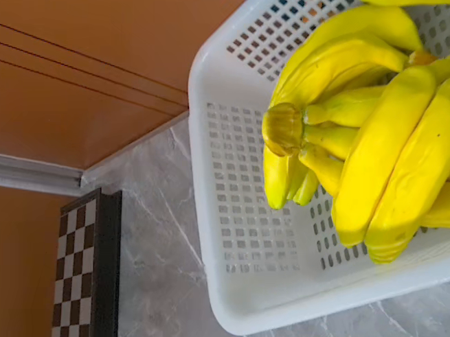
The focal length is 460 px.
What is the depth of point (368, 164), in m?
0.313
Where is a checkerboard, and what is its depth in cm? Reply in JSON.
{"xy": [83, 335], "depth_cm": 69.9}
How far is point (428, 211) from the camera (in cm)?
32.5
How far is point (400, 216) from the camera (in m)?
0.313
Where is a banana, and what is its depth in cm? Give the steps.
Position in the image: (404, 101)
Opposite edges: (337, 233), (420, 66)
Apparent size = sqrt((420 - 337)^2 + (233 - 66)^2) = 186 px
Actual size: about 12.6 cm
Depth = focal length * actual size / apparent size = 460 * 12.6 / 186 = 31.2 cm
